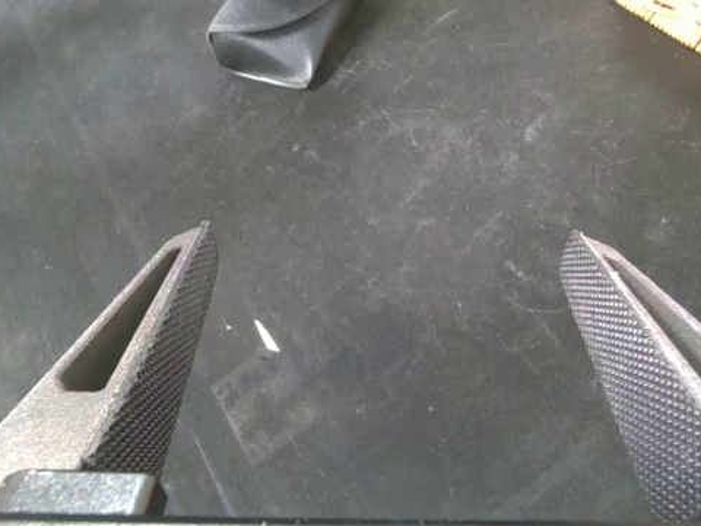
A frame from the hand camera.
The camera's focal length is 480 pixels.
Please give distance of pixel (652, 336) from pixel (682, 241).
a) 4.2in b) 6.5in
b)

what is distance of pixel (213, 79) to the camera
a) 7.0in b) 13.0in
b)

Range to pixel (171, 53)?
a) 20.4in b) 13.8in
b)

